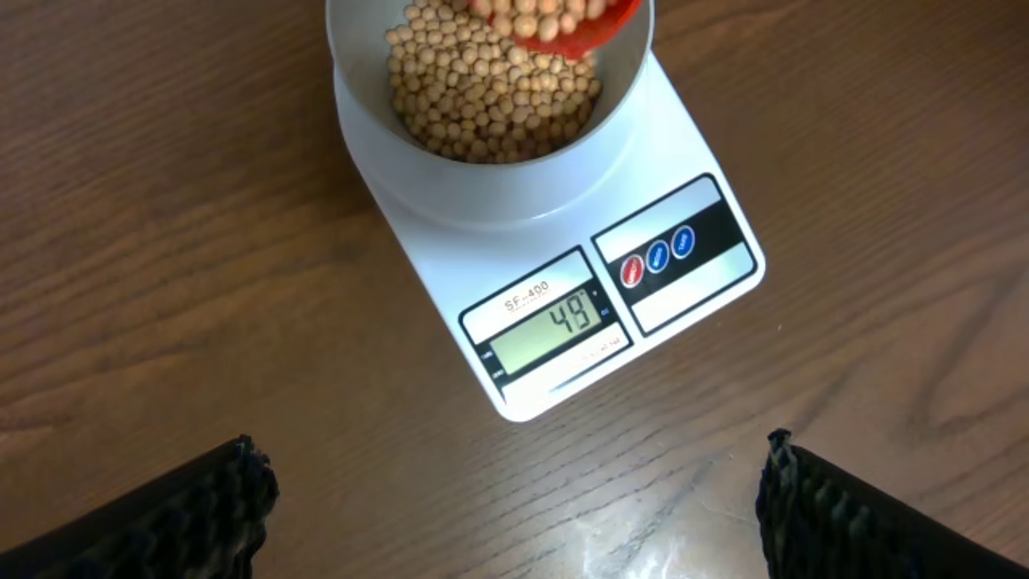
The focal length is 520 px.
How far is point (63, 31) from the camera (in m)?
0.268
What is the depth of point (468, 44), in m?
0.223
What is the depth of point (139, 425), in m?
0.260
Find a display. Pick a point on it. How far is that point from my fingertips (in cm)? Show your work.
Where the fingertips would meet: pixel (512, 474), depth ≈ 9.5 cm
Display: pixel (569, 316), depth ≈ 25.1 cm
Ahead = object depth − fingertip depth = 25.1 − 9.5 = 15.6 cm
Right of the fingertips ≈ 2.6 cm
Down from the fingertips ≈ -2.1 cm
Distance = √(ahead² + right² + down²) = √(15.6² + 2.6² + (-2.1)²) = 16.0 cm
